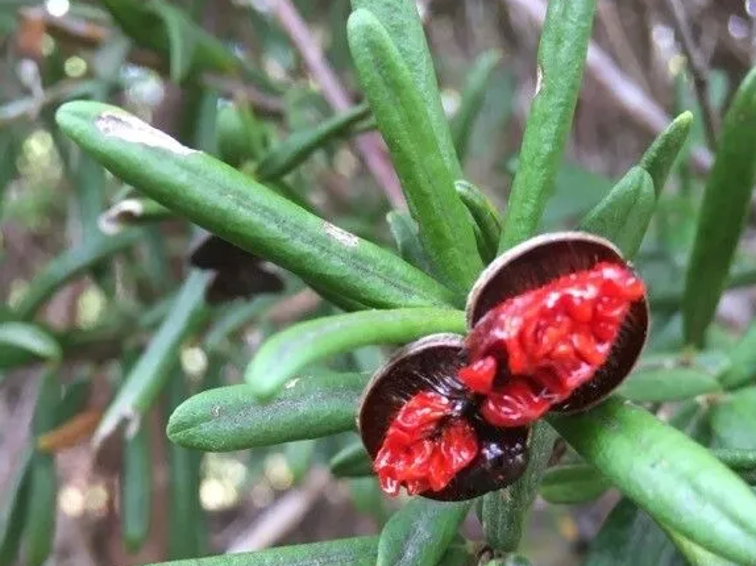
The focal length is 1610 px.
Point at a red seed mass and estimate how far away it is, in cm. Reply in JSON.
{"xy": [547, 341], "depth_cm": 12.6}
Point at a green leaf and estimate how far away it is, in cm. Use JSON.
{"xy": [246, 211], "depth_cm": 13.4}
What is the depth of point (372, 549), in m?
0.147
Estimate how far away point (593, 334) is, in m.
0.128
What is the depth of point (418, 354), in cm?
12.8
